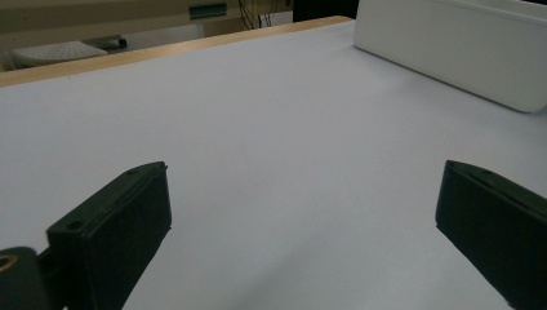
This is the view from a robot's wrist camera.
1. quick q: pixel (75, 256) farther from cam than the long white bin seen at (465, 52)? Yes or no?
No.
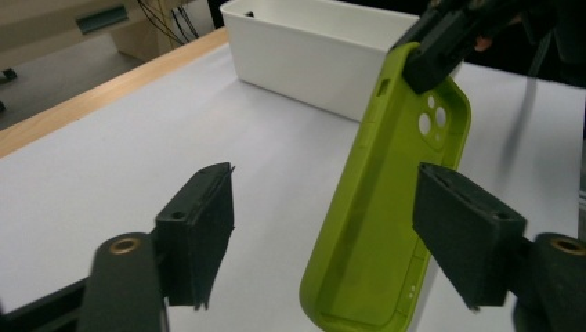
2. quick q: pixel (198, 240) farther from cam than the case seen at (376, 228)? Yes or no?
No.
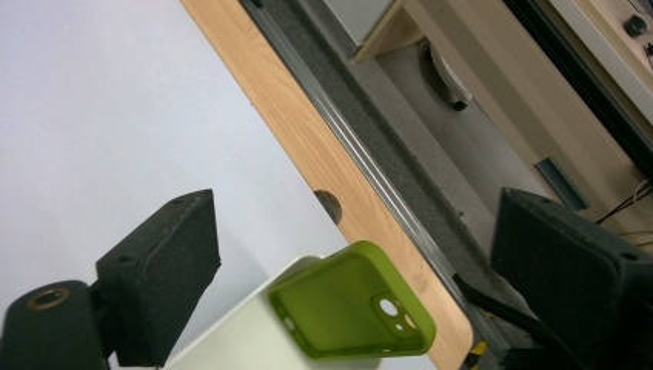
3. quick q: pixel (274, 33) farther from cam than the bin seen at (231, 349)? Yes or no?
Yes.
